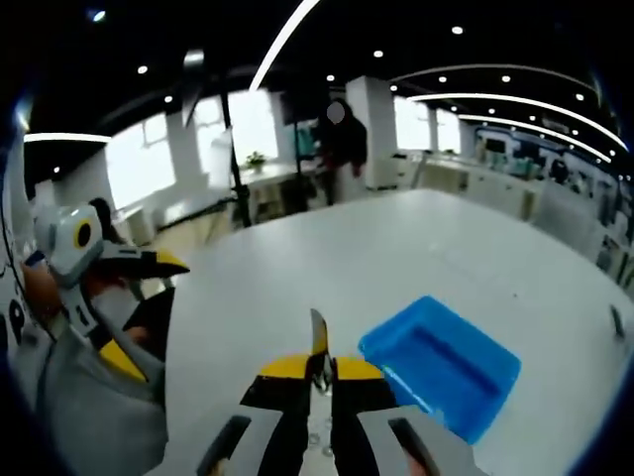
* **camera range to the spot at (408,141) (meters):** 4.156
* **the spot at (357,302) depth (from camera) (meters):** 0.338
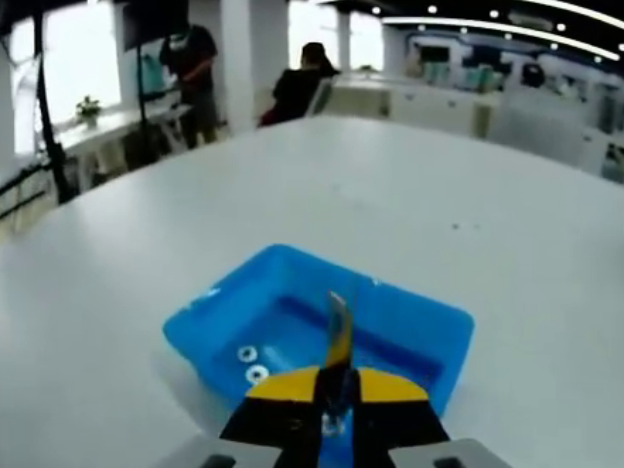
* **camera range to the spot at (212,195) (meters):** 0.478
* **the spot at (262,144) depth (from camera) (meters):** 0.730
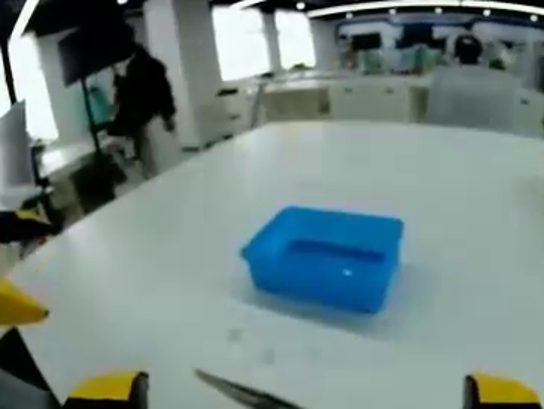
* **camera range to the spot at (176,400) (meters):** 0.248
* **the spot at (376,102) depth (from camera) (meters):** 2.522
